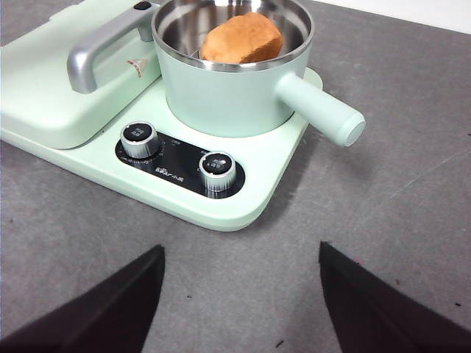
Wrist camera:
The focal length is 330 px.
(1) Fill the blank with right or left so the sentence is correct for the camera view: 'The gripper is not to the ___ of the chrome handle near x=136, y=18.'
Solution: Left
(2) Suppose this picture is shown in a mirrored, selfie-style preview. Does the lid near x=57, y=117 appear on the left or right side of the chrome handle near x=136, y=18?
Solution: Right
